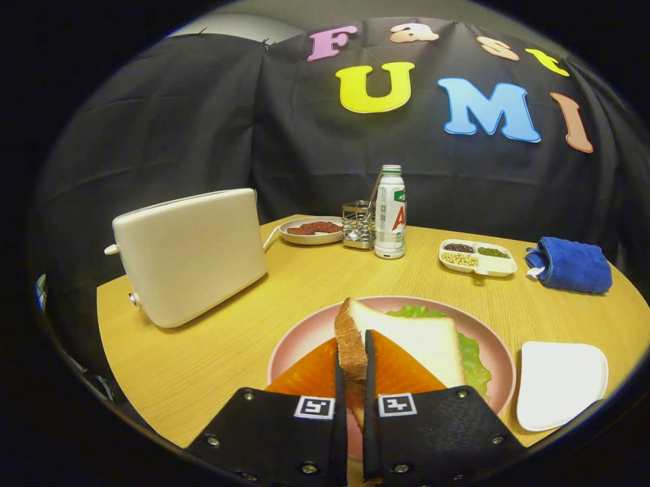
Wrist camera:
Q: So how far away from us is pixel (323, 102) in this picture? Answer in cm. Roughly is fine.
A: About 74 cm.
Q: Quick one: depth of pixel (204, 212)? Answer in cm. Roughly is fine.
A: About 25 cm.
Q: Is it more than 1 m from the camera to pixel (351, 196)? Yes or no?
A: No.
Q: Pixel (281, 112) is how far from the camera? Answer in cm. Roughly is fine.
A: About 84 cm.
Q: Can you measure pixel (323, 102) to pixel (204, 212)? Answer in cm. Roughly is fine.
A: About 80 cm.
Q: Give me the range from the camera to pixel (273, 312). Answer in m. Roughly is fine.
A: About 0.28 m.
